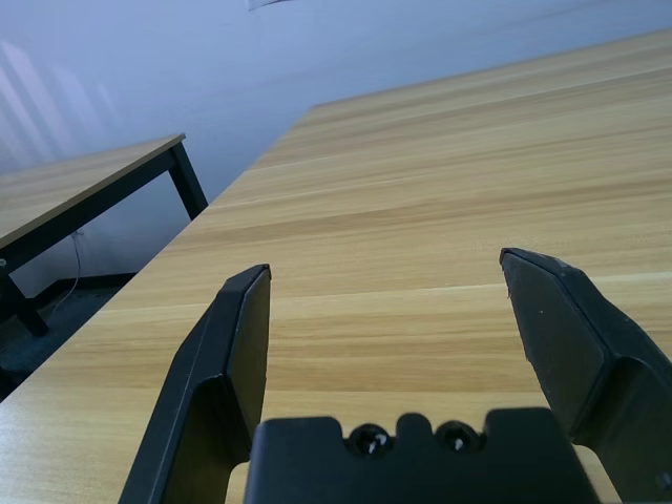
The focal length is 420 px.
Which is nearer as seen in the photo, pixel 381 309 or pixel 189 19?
pixel 381 309

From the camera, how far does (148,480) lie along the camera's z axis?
0.199 ft

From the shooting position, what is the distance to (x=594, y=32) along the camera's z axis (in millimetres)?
894

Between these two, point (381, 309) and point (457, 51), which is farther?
point (457, 51)

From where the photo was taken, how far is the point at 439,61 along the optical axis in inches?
40.37

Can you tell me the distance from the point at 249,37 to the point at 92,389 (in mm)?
1097

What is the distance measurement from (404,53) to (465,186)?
0.77 meters

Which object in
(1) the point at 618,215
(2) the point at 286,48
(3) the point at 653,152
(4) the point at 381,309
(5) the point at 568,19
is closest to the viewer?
(4) the point at 381,309

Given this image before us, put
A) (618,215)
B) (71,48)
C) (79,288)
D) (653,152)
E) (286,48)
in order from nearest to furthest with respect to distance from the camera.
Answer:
(618,215), (653,152), (286,48), (71,48), (79,288)

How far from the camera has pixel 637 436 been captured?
7.3cm

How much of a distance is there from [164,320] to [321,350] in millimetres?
154

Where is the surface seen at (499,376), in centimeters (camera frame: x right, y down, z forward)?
(8.3, 6.4, 21.5)

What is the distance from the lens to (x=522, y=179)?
404 millimetres

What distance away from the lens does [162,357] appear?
294 mm

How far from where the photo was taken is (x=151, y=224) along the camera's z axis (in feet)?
5.44

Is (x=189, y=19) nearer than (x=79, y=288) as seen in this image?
Yes

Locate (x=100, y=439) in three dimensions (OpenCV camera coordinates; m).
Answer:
(-0.141, 0.110, 0.241)

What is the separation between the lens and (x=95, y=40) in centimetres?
125.4

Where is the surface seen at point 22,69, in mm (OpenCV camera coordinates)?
(-1046, -605, 1357)

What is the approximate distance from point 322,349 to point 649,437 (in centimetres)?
19.8

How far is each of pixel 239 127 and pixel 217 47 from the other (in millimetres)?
228

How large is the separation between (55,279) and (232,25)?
157.9cm

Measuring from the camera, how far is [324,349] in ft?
0.84
